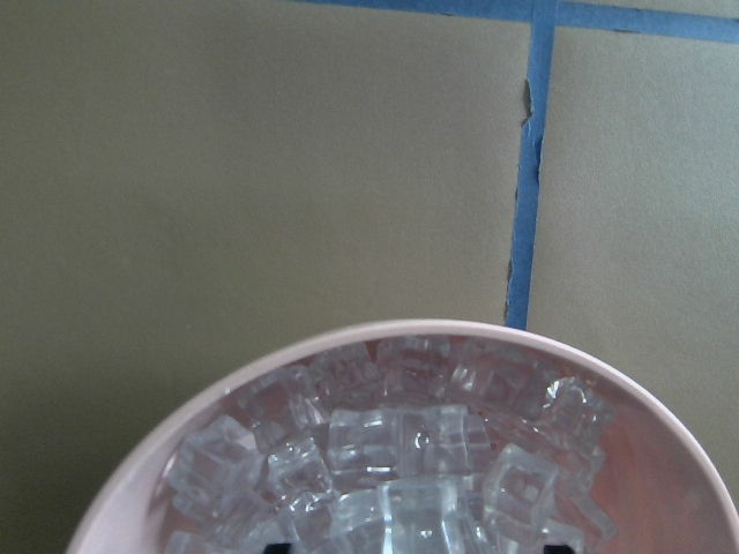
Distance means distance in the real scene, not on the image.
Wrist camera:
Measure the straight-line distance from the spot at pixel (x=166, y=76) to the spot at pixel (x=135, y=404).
5.5in
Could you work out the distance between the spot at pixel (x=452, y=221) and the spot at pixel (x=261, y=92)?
3.8in
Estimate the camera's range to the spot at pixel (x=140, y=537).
7.1in
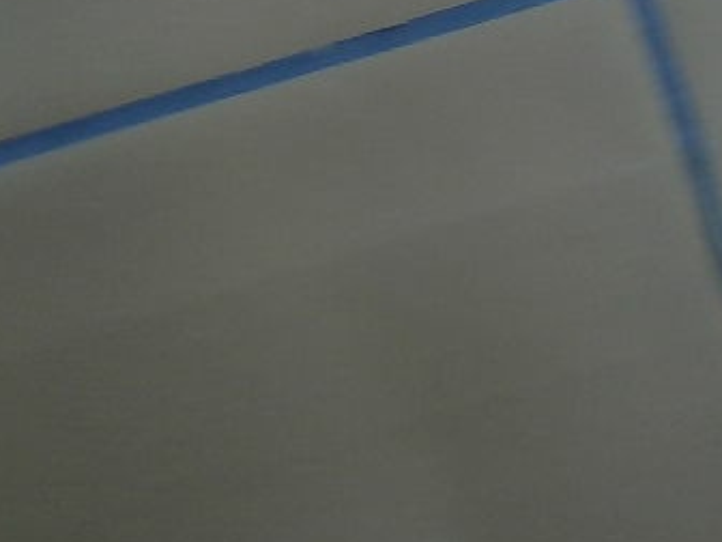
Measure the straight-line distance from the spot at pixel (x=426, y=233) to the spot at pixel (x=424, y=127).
1.7in
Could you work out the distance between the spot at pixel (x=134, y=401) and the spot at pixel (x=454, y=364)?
5.3in
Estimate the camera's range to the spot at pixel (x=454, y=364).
16.2in
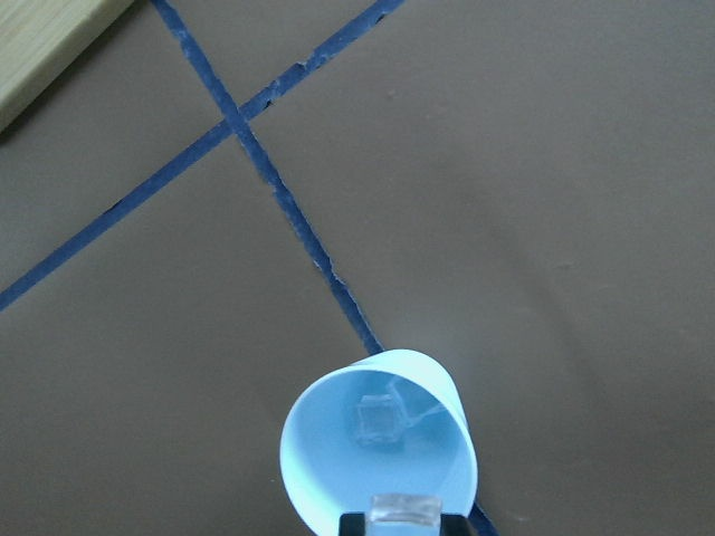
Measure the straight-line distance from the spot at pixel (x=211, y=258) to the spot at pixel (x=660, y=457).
10.1in
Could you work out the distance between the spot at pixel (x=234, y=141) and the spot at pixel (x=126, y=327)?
5.2in
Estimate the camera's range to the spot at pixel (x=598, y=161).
9.9in
